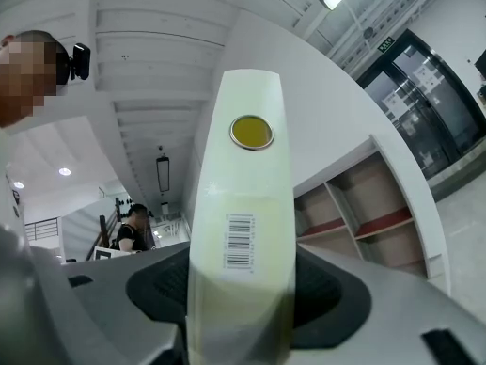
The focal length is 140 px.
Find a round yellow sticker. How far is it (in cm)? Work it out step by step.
Position in the image: (251, 132)
Endpoints: (229, 132), (273, 132)
Size in pixels = 273 - 229 = 44 px
Actual size ≈ 3.1 cm
Depth = focal length · actual size / size in pixels = 140 · 3.1 / 44 = 9.9 cm
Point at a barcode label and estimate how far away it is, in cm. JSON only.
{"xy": [241, 242], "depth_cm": 7.4}
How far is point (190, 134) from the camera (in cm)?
224.8
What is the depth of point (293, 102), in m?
0.754
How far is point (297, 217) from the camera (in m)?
0.803
